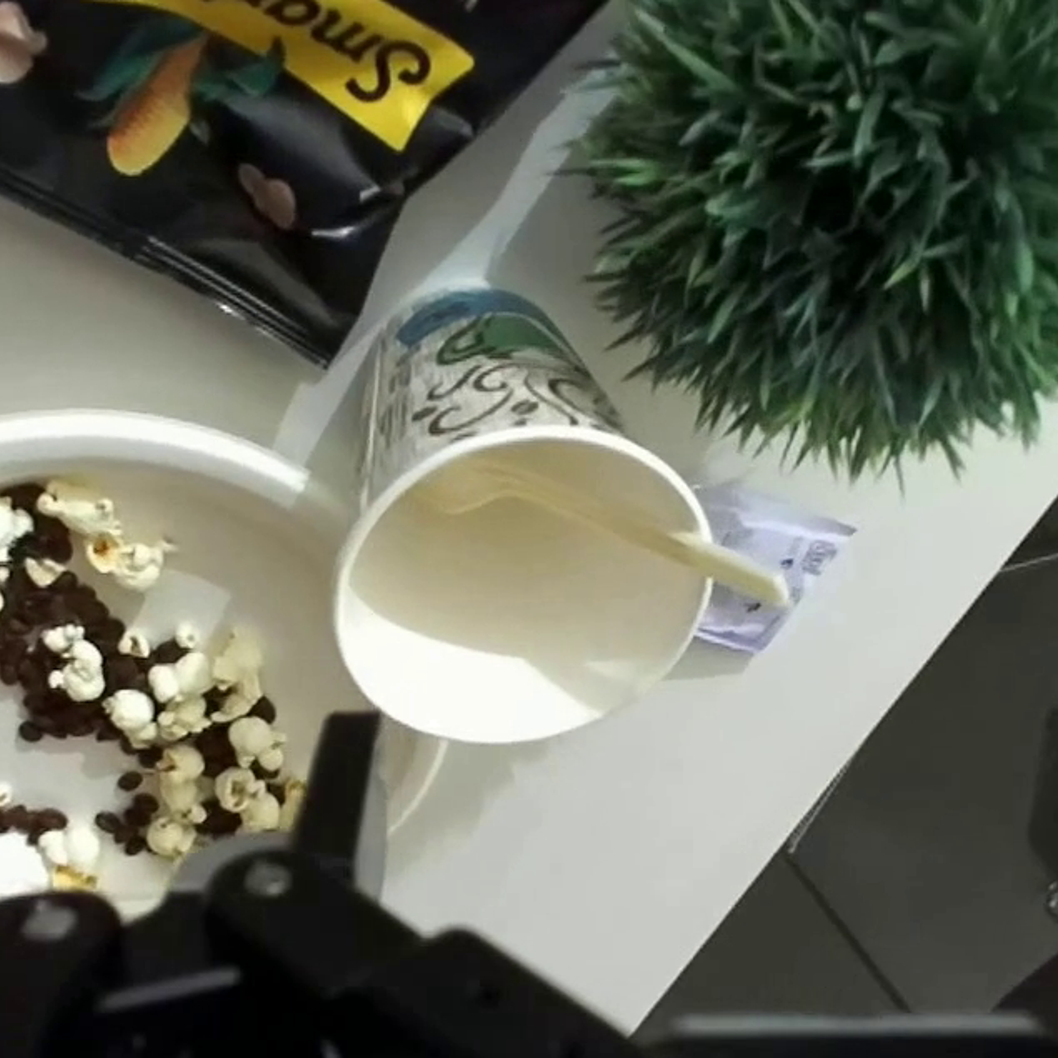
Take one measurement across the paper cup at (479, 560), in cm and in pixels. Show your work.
Real size: about 8.4 cm
Endpoints: (352, 674), (624, 431)
Size in pixels = sqrt((624 - 352)^2 + (674 - 431)^2) = 365 px
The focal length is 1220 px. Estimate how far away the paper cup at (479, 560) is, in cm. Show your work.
Depth = focal length * real size / size in pixels = 1220 * 8.4 / 365 = 28.1 cm
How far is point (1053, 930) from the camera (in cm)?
177.3
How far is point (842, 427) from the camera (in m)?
0.27
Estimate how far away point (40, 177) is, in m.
0.28
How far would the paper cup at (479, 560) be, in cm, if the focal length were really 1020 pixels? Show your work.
Depth = focal length * real size / size in pixels = 1020 * 8.4 / 365 = 23.5 cm
